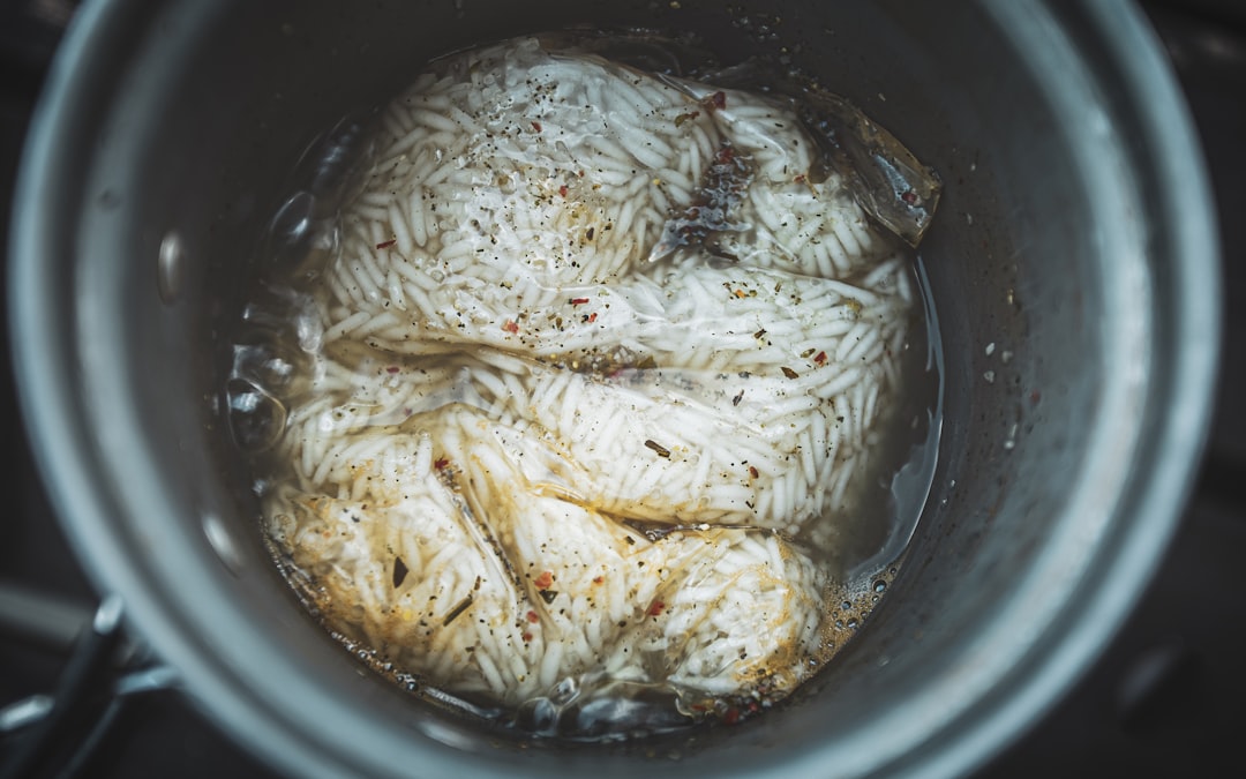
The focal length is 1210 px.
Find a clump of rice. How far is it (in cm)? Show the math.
Pixel: (591, 383)
Edges: (511, 702), (666, 79)
Apparent span = √((666 - 511)² + (702 - 79)²) = 642 px
Physical span ≈ 11.5 cm
Distance = focal length · physical span / apparent span = 1210 · 11.5 / 642 = 21.7 cm
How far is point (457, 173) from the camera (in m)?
0.216
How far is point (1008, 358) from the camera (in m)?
0.212
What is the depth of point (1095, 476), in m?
0.177
